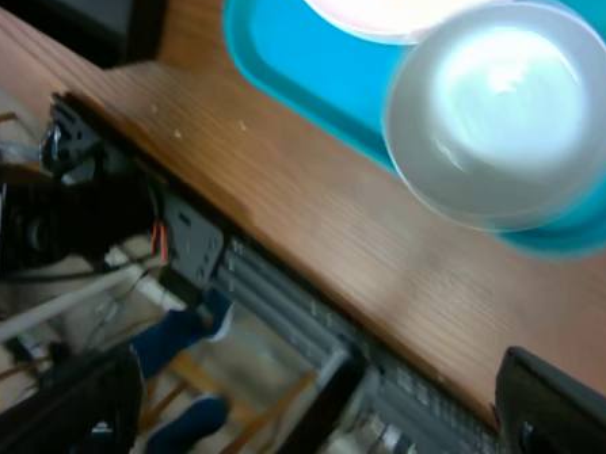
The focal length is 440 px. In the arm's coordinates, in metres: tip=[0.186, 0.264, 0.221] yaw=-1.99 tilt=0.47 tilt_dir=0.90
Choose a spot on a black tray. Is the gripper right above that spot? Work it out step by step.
Black tray: at (94, 6)
Spot straight below the gripper: (471, 168)
Gap right in the picture ≈ -0.352 m
Gap up in the picture ≈ 0.117 m
Picture right, in the arm's axes = (cos(yaw), sin(yaw)) = (cos(-1.99), sin(-1.99)) = (-0.407, -0.913)
Picture up, in the arm's axes = (-sin(yaw), cos(yaw)) = (0.913, -0.407)
Move = gap right * picture right + gap up * picture up = -0.352 * (-0.407, -0.913) + 0.117 * (0.913, -0.407) = (0.250, 0.274) m
Target = tip + move = (0.186, 0.264) + (0.250, 0.274) = (0.436, 0.538) m
Length of the move = sqrt(0.250^2 + 0.274^2) = 0.371 m
Lined up (within 0.02 m)? 0.371 >= 0.02, so no
